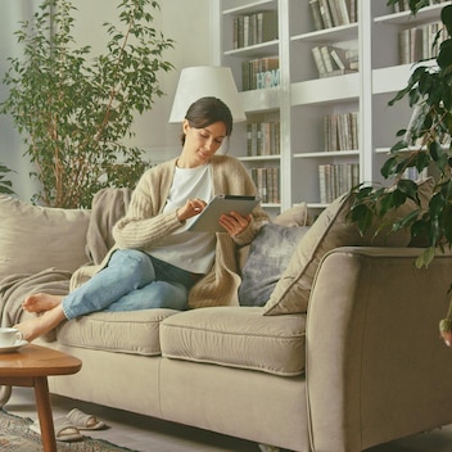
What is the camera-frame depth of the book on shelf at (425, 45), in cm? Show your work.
Edges: (398, 36), (446, 36)
Actual size parallel to the image plane ≈ 22.8 cm
Apparent size = 446 - 398 = 48 px
Focal length ≈ 950 px
Depth = focal length * actual size / apparent size = 950 * 22.8 / 48 = 451.2 cm
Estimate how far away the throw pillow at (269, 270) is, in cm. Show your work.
Edges: (285, 225), (240, 305)
Actual size parallel to the image plane ≈ 29.2 cm
Apparent size = sqrt((285 - 240)^2 + (305 - 225)^2) = 92 px
Depth = focal length * actual size / apparent size = 950 * 29.2 / 92 = 301.5 cm
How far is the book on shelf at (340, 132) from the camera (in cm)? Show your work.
Edges: (340, 113), (340, 151)
Actual size parallel to the image plane ≈ 20.2 cm
Apparent size = 151 - 113 = 38 px
Depth = focal length * actual size / apparent size = 950 * 20.2 / 38 = 505.0 cm
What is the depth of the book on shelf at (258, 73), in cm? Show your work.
Edges: (241, 73), (279, 73)
Actual size parallel to the image plane ≈ 21.4 cm
Apparent size = 279 - 241 = 38 px
Depth = focal length * actual size / apparent size = 950 * 21.4 / 38 = 535.0 cm
